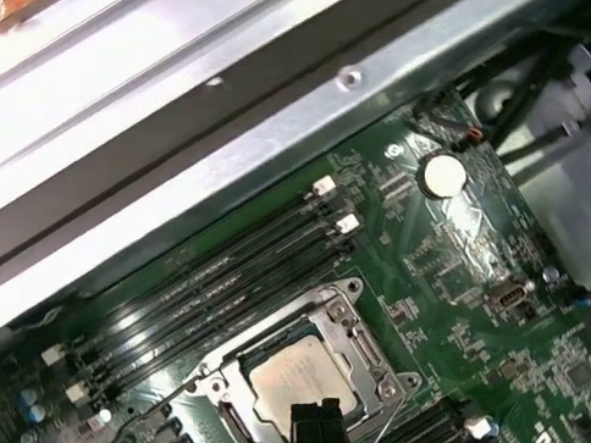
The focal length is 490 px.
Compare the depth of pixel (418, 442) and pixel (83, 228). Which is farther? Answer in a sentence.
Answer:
Pixel (418, 442) is further.
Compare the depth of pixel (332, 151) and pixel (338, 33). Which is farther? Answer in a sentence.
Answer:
Pixel (332, 151) is further.
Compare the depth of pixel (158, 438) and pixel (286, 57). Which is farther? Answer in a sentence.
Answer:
Pixel (158, 438) is further.
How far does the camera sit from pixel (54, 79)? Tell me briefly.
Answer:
Somewhere near 26.2cm.
